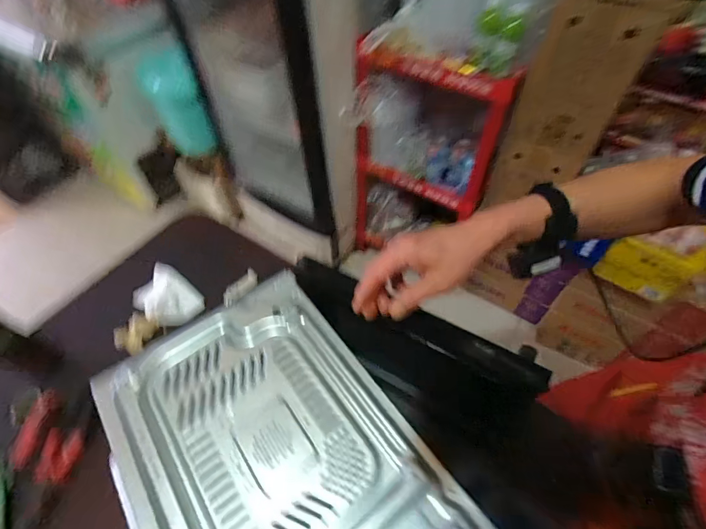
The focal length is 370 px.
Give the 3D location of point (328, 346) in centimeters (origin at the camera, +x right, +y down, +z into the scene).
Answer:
(-2.9, 9.9, 44.7)

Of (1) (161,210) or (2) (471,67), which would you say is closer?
(2) (471,67)

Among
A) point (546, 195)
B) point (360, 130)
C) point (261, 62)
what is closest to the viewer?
point (546, 195)

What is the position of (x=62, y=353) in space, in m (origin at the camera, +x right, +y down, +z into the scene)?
(-0.615, 0.188, 0.786)

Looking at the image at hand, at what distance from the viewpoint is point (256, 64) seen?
1.307 meters

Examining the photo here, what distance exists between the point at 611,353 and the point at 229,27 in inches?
70.37

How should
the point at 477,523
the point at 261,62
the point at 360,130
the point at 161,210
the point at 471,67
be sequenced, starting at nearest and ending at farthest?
the point at 477,523 → the point at 471,67 → the point at 360,130 → the point at 261,62 → the point at 161,210

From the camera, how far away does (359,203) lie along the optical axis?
151.5 cm

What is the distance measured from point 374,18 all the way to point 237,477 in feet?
4.509

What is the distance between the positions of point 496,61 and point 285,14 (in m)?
0.658

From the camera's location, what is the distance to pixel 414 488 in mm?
343

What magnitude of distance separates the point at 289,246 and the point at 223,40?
2.602 feet

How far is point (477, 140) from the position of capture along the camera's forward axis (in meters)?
1.145

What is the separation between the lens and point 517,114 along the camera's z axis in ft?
3.242

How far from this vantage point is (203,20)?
1.218 metres

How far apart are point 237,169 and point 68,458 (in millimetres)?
1215

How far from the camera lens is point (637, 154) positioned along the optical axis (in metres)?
0.990

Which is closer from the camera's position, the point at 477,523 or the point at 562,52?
the point at 477,523

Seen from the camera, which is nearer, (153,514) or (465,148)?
(153,514)

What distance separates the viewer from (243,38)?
1.220m

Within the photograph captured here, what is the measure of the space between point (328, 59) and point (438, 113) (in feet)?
1.743

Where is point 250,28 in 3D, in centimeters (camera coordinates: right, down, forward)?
(-32.8, -75.4, 118.5)

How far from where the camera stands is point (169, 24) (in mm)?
1277
